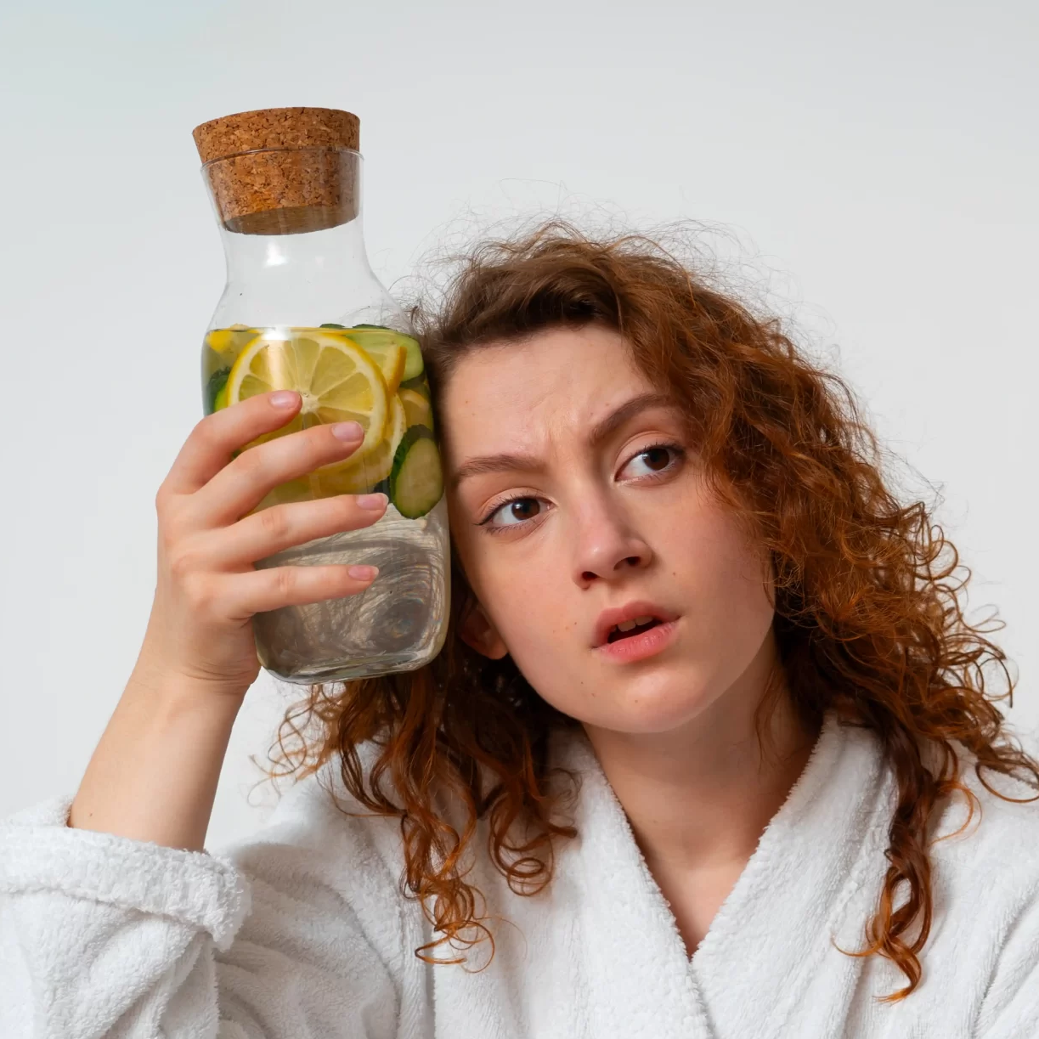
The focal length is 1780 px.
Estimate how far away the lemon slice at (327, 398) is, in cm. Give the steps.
Edge pixels: (217, 406), (395, 406)
True span ≈ 9.1 cm
Span in pixels = 395 - 217 = 178 px
Distance = focal length · true span / span in pixels = 1780 · 9.1 / 178 = 91.0 cm
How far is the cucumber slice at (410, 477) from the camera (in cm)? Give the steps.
Edge pixels: (414, 425), (413, 518)
True span ≈ 5.0 cm
Span in pixels = √((414 - 413)² + (518 - 425)²) = 93 px
Distance = focal length · true span / span in pixels = 1780 · 5.0 / 93 = 95.7 cm
